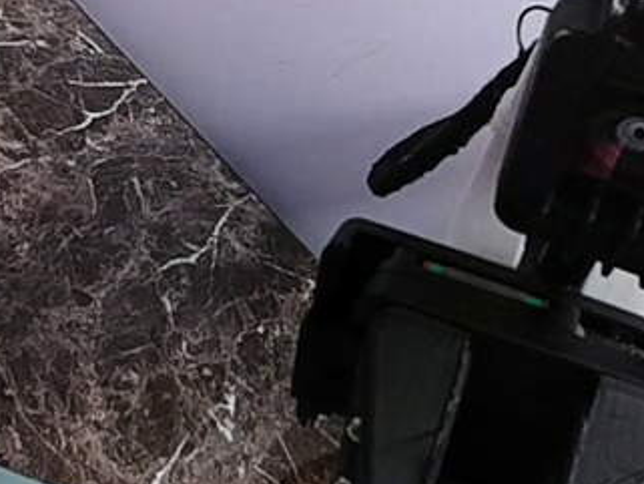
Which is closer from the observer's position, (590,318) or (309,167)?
(590,318)

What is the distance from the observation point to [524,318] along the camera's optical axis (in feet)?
0.462

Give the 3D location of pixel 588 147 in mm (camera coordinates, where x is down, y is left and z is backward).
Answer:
(-16, -41, -102)

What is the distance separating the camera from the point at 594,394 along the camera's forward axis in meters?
0.124

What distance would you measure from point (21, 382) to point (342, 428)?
28.3 centimetres

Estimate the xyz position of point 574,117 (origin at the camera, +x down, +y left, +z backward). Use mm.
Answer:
(-20, -38, -99)

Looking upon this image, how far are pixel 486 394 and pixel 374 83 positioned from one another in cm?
62.1

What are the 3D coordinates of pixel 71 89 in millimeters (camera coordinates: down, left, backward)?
(-148, 239, -622)

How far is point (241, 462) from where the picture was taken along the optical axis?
0.472 meters

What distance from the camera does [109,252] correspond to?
20.48 inches

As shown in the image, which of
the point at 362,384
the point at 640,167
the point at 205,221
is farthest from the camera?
the point at 205,221

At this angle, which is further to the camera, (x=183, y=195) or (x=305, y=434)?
(x=183, y=195)

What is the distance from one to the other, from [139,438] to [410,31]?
488 mm

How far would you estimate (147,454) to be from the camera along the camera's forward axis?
16.58 inches

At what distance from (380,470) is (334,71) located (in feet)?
2.175

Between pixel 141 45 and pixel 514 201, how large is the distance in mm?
771

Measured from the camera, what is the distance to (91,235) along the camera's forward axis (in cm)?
51.8

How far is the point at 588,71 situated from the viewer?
90mm

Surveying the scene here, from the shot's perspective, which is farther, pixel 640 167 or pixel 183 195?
pixel 183 195

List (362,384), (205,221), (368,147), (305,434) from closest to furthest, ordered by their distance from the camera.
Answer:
(362,384)
(305,434)
(205,221)
(368,147)

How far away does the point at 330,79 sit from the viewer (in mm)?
744

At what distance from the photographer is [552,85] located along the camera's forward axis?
9.6 cm

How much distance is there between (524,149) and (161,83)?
0.762 meters
